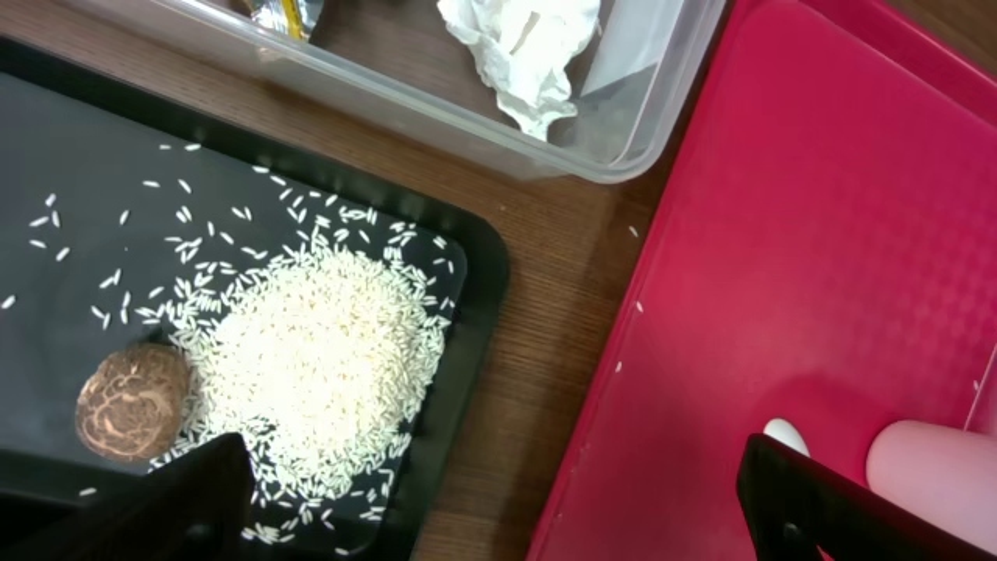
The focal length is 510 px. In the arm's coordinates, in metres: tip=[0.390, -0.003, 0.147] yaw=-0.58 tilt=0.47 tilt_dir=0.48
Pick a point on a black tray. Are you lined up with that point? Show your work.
Black tray: pixel (50, 466)
Going straight down, the gripper lands at: (421, 334)
Gap right in the picture ≈ -0.156 m
Gap up in the picture ≈ -0.052 m
Picture right, in the arm's axes = (cos(yaw), sin(yaw)) = (cos(-0.58), sin(-0.58)) = (0.836, -0.548)
Picture up, in the arm's axes = (-sin(yaw), cos(yaw)) = (0.548, 0.836)
Move = gap right * picture right + gap up * picture up = -0.156 * (0.836, -0.548) + (-0.052) * (0.548, 0.836) = (-0.159, 0.042) m
New position = tip + move = (0.390, -0.003) + (-0.159, 0.042) = (0.231, 0.039) m
Distance to move = sqrt((-0.159)^2 + 0.042^2) = 0.164 m
Lined up (within 0.02 m)? 0.164 >= 0.02, so no
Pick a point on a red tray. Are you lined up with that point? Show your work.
Red tray: pixel (815, 287)
Going straight down, the gripper lands at: (421, 334)
Gap right in the picture ≈ 0.236 m
Gap up in the picture ≈ 0.021 m
Picture right, in the arm's axes = (cos(yaw), sin(yaw)) = (cos(-0.58), sin(-0.58)) = (0.836, -0.548)
Picture up, in the arm's axes = (-sin(yaw), cos(yaw)) = (0.548, 0.836)
Move = gap right * picture right + gap up * picture up = 0.236 * (0.836, -0.548) + 0.021 * (0.548, 0.836) = (0.209, -0.112) m
New position = tip + move = (0.390, -0.003) + (0.209, -0.112) = (0.599, -0.115) m
Distance to move = sqrt(0.209^2 + (-0.112)^2) = 0.237 m
Lined up (within 0.02 m)? 0.237 >= 0.02, so no
